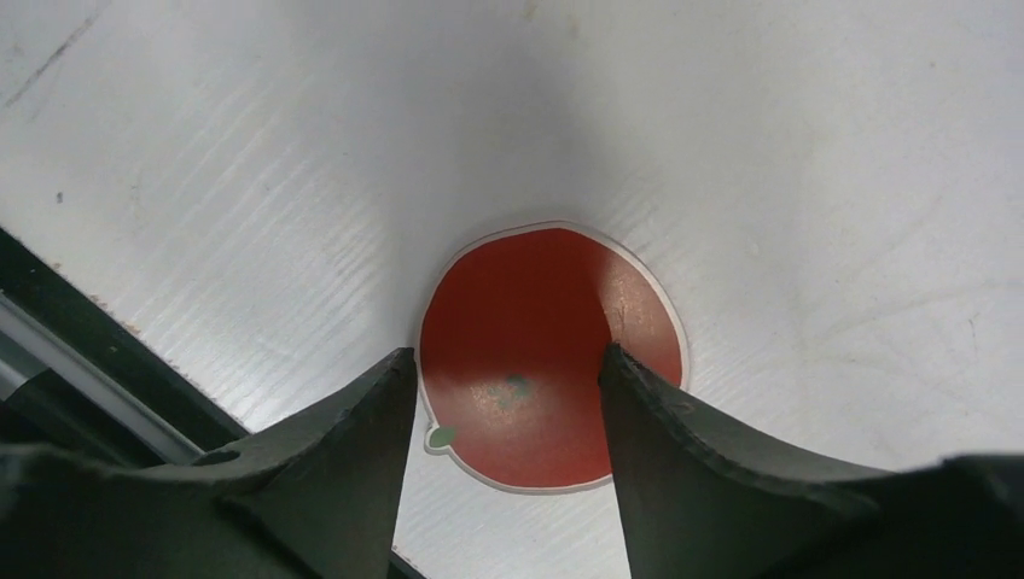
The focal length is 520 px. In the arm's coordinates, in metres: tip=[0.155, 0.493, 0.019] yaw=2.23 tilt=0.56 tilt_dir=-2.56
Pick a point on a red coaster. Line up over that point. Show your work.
Red coaster: at (531, 326)
Going straight down, the gripper lands at: (508, 356)
Error right in the picture ≈ 0.006 m
Error up in the picture ≈ 0.009 m
Picture right, in the arm's axes = (cos(yaw), sin(yaw)) = (cos(2.23), sin(2.23)) = (-0.612, 0.790)
Picture up, in the arm's axes = (-sin(yaw), cos(yaw)) = (-0.790, -0.612)
Move = error right · picture right + error up · picture up = 0.006 · (-0.612, 0.790) + 0.009 · (-0.790, -0.612) = (-0.011, -0.001) m
Target = tip + move = (0.155, 0.493) + (-0.011, -0.001) = (0.144, 0.492) m
Distance to move = √((-0.011)² + (-0.001)²) = 0.011 m
Lined up before the move (within 0.02 m)? 0.011 < 0.02, so yes
